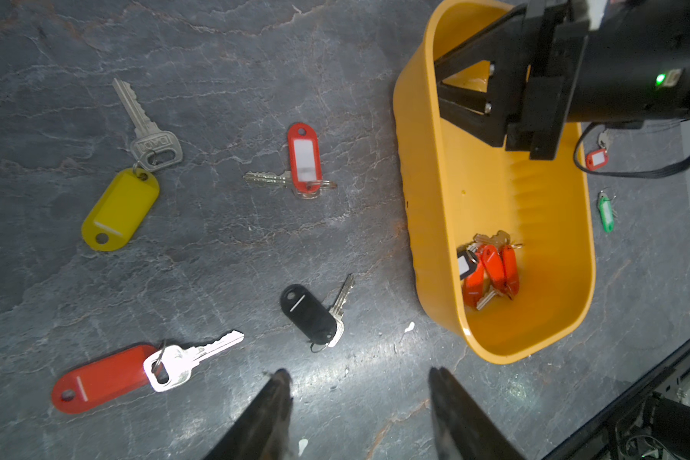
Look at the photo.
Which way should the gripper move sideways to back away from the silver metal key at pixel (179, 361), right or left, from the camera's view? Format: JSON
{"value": "right"}

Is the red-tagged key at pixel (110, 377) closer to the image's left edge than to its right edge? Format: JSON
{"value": "yes"}

